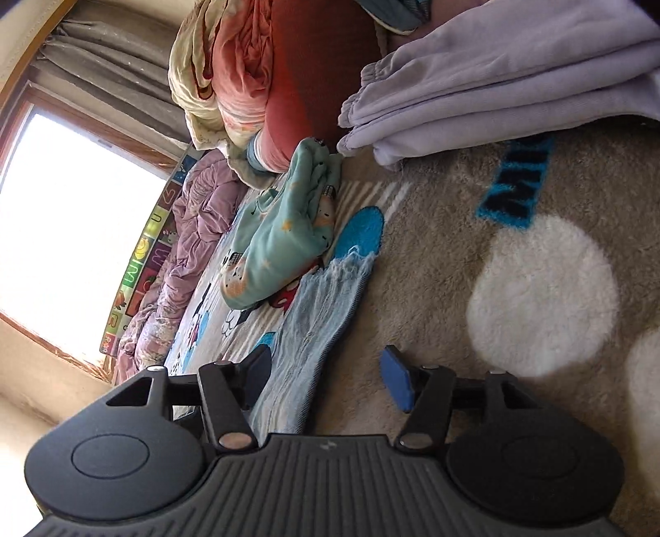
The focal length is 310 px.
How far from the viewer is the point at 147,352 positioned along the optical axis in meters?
1.371

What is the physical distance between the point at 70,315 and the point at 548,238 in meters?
2.327

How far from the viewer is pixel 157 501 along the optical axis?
0.035 meters

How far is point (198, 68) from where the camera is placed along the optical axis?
1.289ft

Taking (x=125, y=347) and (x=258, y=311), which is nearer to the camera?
(x=258, y=311)

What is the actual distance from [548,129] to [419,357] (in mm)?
119

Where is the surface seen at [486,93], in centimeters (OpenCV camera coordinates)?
(7.5, -8.6, 10.9)

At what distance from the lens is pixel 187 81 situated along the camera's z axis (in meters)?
0.410

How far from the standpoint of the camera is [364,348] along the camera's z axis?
0.481ft

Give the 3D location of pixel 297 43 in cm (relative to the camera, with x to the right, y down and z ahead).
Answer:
(-3.8, -31.2, 31.9)

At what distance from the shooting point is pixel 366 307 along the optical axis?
0.160m

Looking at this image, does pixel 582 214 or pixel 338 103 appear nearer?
pixel 582 214

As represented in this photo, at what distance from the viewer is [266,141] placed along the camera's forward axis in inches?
18.77

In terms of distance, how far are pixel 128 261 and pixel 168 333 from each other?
63.7cm

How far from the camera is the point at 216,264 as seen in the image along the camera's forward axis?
1.014 metres

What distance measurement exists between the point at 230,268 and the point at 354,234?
0.565 feet

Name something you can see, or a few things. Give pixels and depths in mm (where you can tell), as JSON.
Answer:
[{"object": "patterned bed cover", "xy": [474, 256]}, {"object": "folded mint garment", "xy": [280, 231], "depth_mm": 260}]

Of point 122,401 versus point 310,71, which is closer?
point 122,401
